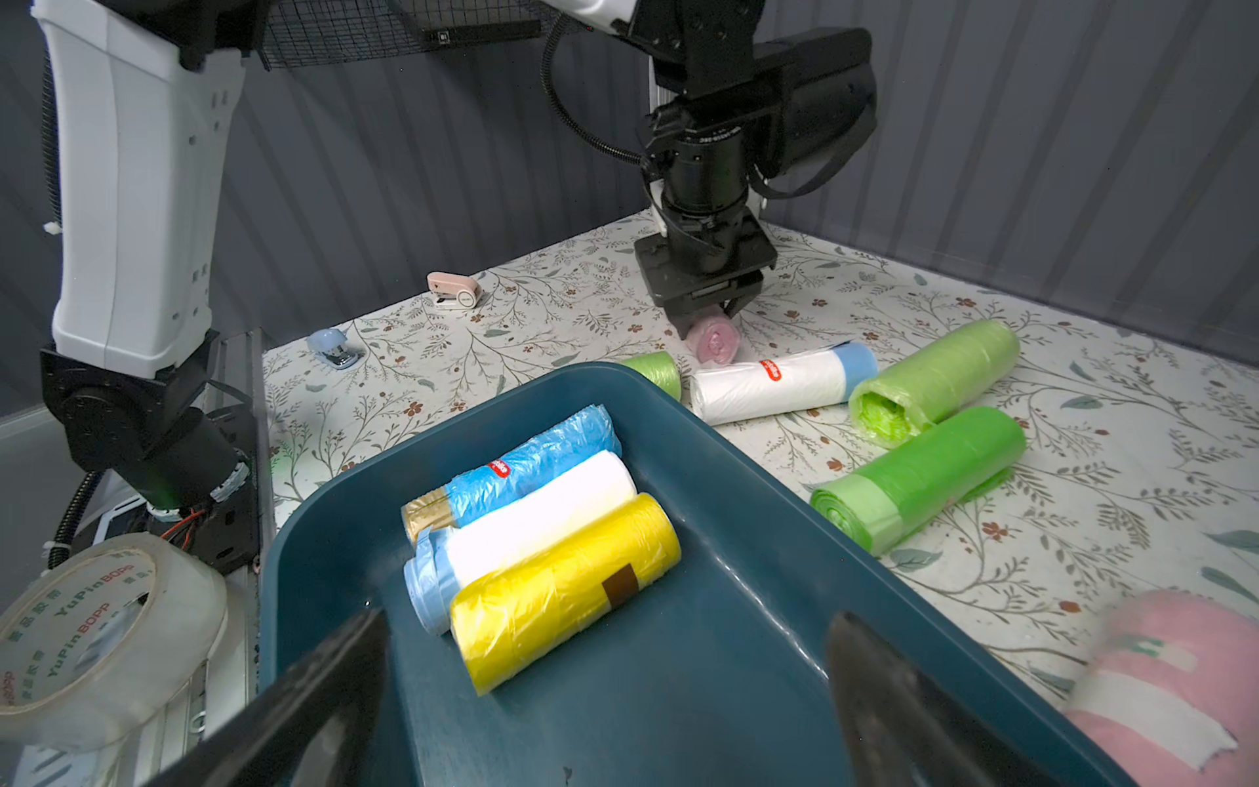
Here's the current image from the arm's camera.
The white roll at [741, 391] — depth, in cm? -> Roughly 36 centimetres.
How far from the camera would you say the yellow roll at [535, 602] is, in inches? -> Roughly 9 inches.
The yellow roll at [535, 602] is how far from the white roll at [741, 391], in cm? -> Roughly 22 centimetres.
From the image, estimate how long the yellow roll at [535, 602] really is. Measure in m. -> Roughly 0.13 metres.
